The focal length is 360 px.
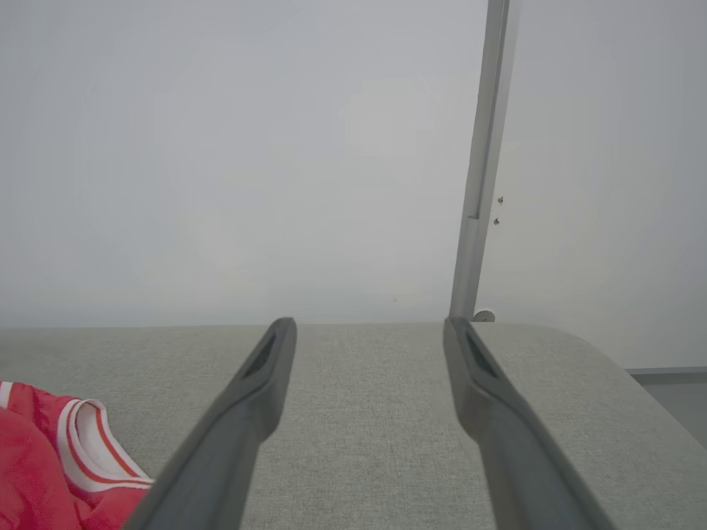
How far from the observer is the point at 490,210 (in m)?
0.653

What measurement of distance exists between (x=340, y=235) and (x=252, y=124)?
0.689 feet

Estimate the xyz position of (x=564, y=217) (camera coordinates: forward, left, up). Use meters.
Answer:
(0.670, -0.393, 0.089)

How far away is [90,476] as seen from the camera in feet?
0.848

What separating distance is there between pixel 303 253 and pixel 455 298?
29.4 centimetres

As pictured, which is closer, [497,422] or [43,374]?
[497,422]

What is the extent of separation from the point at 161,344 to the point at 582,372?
0.482 meters

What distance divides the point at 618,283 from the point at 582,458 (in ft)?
1.934

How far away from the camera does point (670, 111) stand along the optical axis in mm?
603

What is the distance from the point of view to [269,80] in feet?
1.630

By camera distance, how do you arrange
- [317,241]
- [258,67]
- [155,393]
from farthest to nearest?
[317,241]
[258,67]
[155,393]

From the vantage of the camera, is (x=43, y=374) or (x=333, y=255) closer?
(x=43, y=374)

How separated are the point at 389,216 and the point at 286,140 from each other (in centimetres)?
19.6

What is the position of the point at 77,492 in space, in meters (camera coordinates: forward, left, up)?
(0.249, 0.191, -0.158)

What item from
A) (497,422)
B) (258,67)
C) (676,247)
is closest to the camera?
(497,422)

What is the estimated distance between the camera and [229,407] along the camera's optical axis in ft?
0.259

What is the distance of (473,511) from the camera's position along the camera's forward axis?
0.246 meters

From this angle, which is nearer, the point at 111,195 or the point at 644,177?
the point at 111,195

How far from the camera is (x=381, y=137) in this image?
0.537 meters

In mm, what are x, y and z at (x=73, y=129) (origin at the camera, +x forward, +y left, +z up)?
(504, 391, 190)

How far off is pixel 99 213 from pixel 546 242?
765 mm

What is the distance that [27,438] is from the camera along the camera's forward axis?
0.735 feet

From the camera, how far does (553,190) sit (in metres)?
0.647
